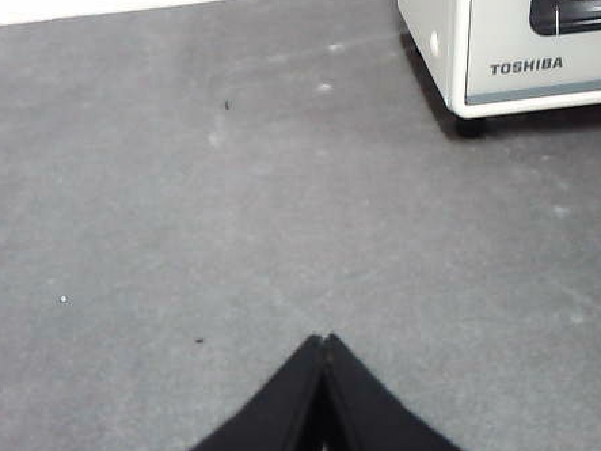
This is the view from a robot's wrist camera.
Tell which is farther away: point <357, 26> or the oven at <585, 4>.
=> Between the oven at <585, 4> and point <357, 26>, the one that lies farther from the camera is point <357, 26>.
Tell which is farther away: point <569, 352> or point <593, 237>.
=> Between point <593, 237> and point <569, 352>, the one that lies farther from the camera is point <593, 237>.
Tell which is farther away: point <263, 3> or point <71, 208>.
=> Between point <71, 208> and point <263, 3>, the one that lies farther from the camera is point <263, 3>.
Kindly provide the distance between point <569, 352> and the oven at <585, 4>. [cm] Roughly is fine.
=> Measured point to point, point <569, 352> and the oven at <585, 4> are 19 cm apart.
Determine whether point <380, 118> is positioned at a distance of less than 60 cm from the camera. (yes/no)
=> Yes
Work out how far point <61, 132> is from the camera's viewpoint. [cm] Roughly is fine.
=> In this image, the depth of point <61, 132> is roughly 46 cm.
